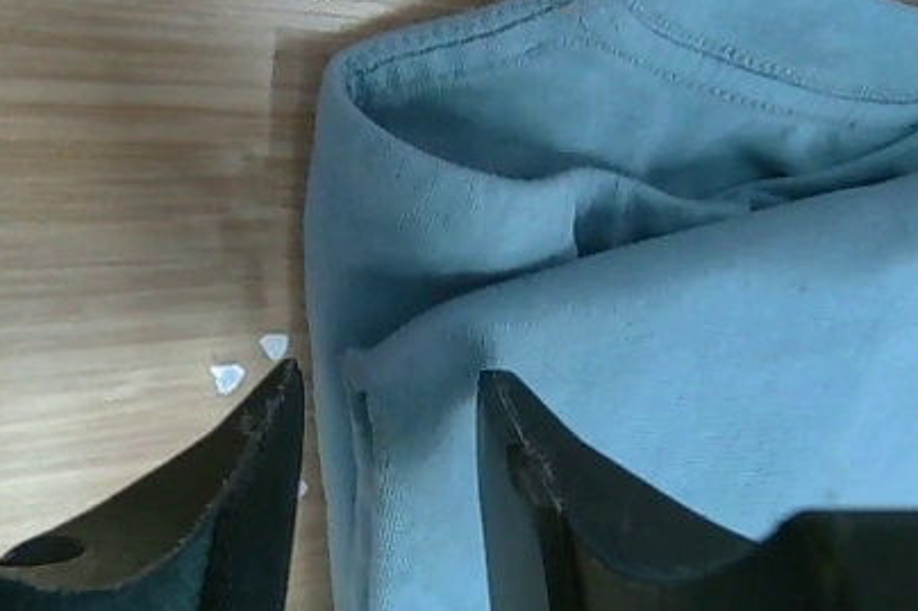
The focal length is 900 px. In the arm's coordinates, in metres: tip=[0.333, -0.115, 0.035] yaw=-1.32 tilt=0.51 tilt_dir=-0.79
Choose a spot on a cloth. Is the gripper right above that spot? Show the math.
Cloth: at (785, 223)
Where the gripper would land: (395, 382)
Gap right in the picture ≈ 0.085 m
Gap up in the picture ≈ 0.007 m
Picture right, in the arm's axes = (cos(yaw), sin(yaw)) = (cos(-1.32), sin(-1.32)) = (0.248, -0.969)
Picture up, in the arm's axes = (-sin(yaw), cos(yaw)) = (0.969, 0.248)
Move = gap right × picture right + gap up × picture up = 0.085 × (0.248, -0.969) + 0.007 × (0.969, 0.248) = (0.028, -0.081) m
Goal = tip + move = (0.333, -0.115) + (0.028, -0.081) = (0.361, -0.196) m
Length of the move = √(0.028² + (-0.081)²) = 0.086 m
Lined up (within 0.02 m)? 0.086 ≥ 0.02, so no
